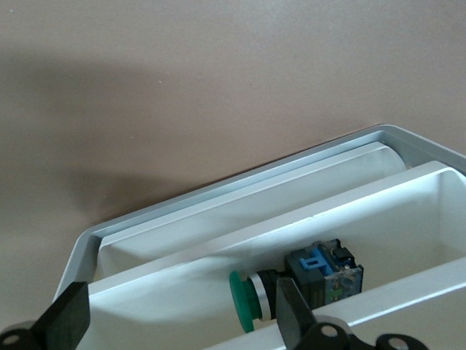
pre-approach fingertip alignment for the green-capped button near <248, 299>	36 mm to the right, 18 mm down.
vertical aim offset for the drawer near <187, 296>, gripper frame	25 mm down.
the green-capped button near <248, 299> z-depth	188 mm.
